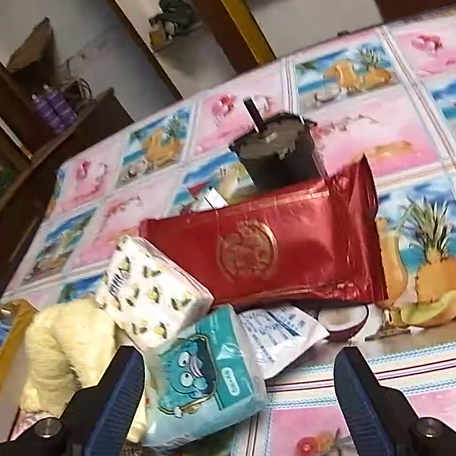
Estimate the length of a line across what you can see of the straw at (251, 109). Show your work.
True size: about 2.8 cm
Opposite edges: (246, 97), (262, 131)
Size in the image = sqrt((262 - 246)^2 + (131 - 97)^2) = 38 px
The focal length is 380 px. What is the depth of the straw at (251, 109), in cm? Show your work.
Distance = focal length * true size / size in the image = 380 * 2.8 / 38 = 28.0 cm
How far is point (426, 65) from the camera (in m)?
0.345
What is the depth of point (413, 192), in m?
0.242
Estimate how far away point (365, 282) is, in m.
0.203
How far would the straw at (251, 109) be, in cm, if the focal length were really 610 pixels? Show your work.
Distance = focal length * true size / size in the image = 610 * 2.8 / 38 = 44.9 cm
